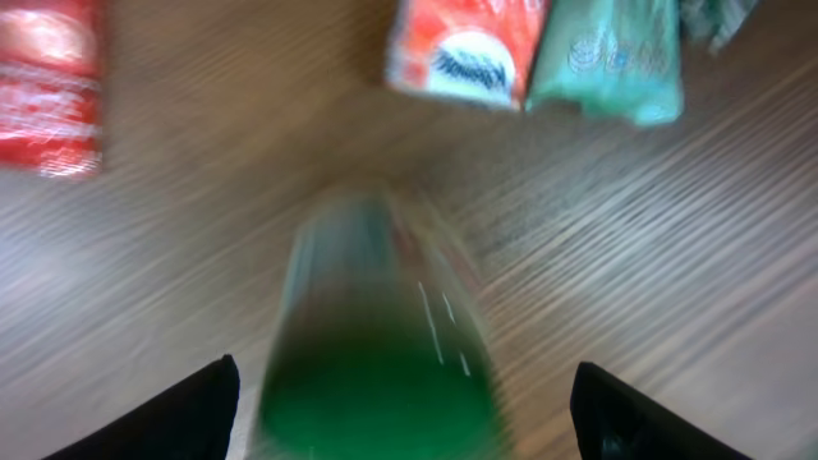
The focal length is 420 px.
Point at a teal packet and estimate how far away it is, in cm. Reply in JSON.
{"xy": [609, 63], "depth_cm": 16.6}
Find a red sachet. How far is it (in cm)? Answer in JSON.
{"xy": [49, 27], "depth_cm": 14.9}
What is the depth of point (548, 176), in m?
0.22
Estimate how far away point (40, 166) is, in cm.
16.3
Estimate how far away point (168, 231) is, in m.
0.18
